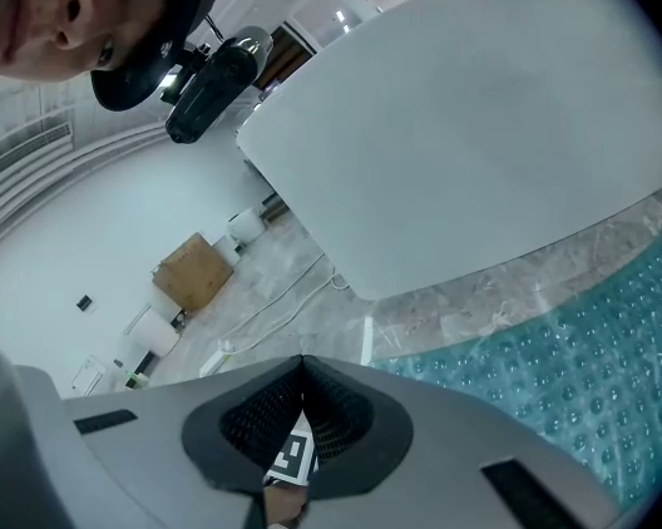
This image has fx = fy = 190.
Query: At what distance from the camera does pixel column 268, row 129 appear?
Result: Somewhere near 32.3 centimeters.
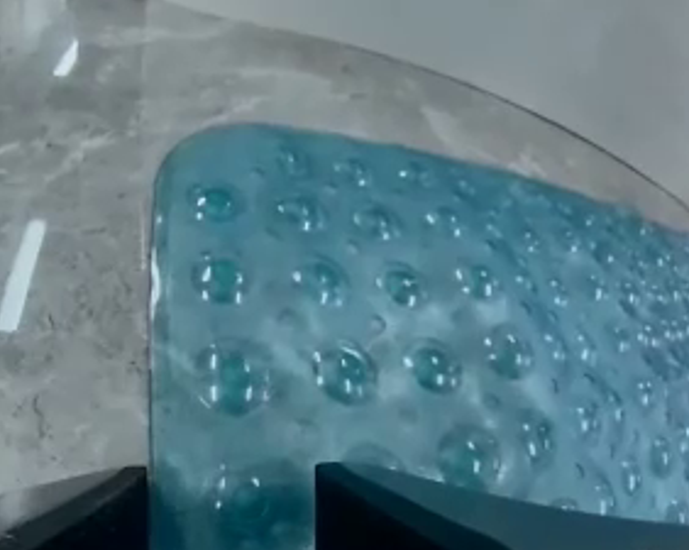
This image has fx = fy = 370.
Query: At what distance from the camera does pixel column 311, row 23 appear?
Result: Somewhere near 34.0 centimeters.
